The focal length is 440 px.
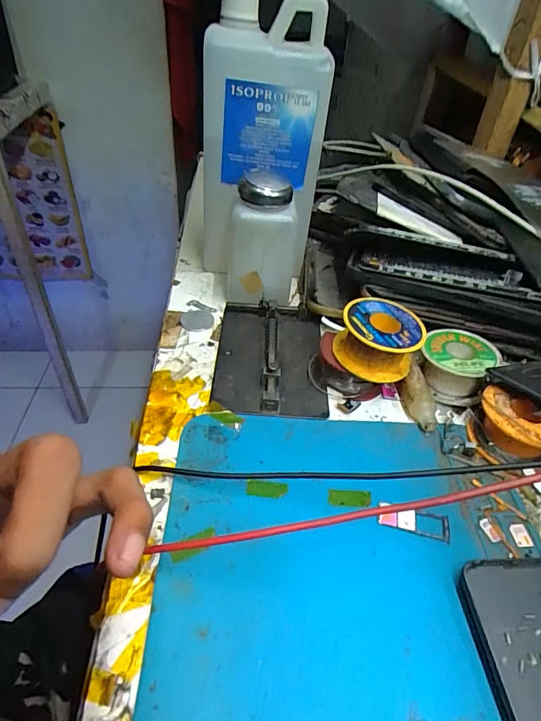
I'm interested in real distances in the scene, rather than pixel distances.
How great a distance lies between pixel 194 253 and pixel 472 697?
0.42 m

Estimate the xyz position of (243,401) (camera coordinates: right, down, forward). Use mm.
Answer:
(-18, 28, 295)

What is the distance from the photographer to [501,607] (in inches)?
8.01

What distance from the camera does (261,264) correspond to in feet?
1.18

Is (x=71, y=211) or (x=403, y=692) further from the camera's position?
(x=71, y=211)

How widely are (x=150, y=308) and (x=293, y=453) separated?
1.45 meters

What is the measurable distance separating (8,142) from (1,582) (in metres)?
1.48

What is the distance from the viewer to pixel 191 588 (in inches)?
8.03

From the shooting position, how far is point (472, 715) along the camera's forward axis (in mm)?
177

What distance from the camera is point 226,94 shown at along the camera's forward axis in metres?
0.34

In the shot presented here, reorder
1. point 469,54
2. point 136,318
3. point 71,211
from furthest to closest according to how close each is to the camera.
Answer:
1. point 136,318
2. point 71,211
3. point 469,54

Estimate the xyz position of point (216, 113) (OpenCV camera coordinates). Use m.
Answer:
(-0.042, -0.194, 0.347)

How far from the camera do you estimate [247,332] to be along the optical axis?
1.166 feet

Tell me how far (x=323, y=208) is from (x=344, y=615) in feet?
1.17

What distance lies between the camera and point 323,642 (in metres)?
0.20

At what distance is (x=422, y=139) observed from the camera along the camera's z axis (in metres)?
0.41

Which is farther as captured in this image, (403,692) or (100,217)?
(100,217)

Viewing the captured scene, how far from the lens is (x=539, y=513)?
0.25 m

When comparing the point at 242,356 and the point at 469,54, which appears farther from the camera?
the point at 469,54

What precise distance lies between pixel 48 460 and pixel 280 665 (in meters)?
0.14

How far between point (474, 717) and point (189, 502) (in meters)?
0.15

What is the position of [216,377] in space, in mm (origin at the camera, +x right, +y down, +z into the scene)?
(-38, 12, 310)

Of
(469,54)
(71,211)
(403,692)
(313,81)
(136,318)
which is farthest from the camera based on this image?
(136,318)
